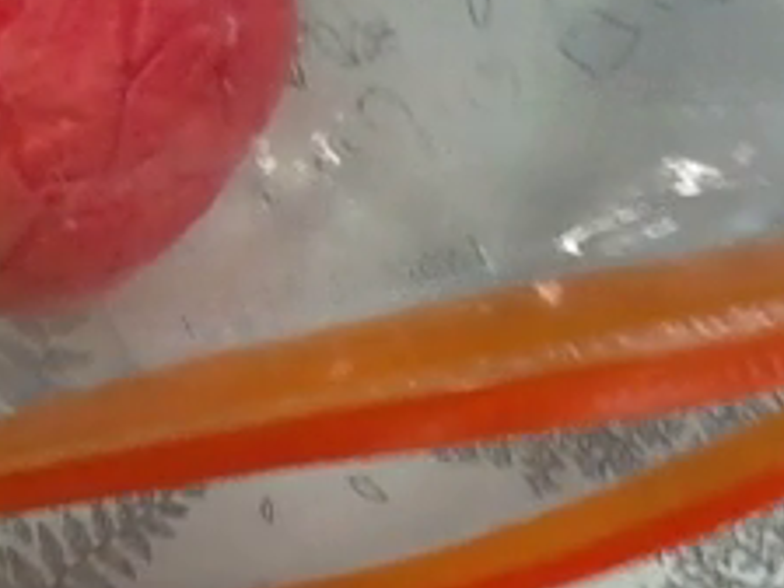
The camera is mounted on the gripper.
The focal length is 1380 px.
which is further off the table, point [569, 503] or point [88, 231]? Point [88, 231] is higher.
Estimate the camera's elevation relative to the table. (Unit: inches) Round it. The camera is at 8 in.
